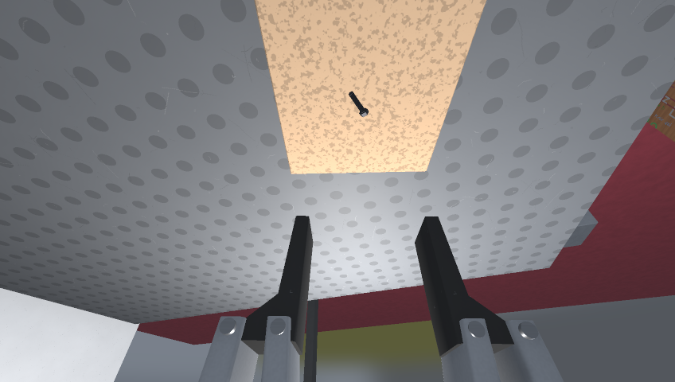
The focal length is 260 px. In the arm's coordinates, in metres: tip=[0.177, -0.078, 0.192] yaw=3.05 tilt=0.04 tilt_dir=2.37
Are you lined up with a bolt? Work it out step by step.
Bolt: at (358, 104)
Going straight down, the gripper lands at: (351, 96)
Gap right in the picture ≈ 0.004 m
Gap up in the picture ≈ -0.004 m
Picture right, in the arm's axes = (cos(yaw), sin(yaw)) = (cos(3.05), sin(3.05)) = (-0.996, 0.091)
Picture up, in the arm's axes = (-sin(yaw), cos(yaw)) = (-0.091, -0.996)
Move = gap right · picture right + gap up · picture up = 0.004 · (-0.996, 0.091) + (-0.004) · (-0.091, -0.996) = (-0.004, 0.004) m
Goal = tip + move = (0.177, -0.078) + (-0.004, 0.004) = (0.173, -0.074) m
Distance to move = √((-0.004)² + 0.004²) = 0.006 m
Lined up (within 0.02 m)? 0.006 < 0.02, so yes
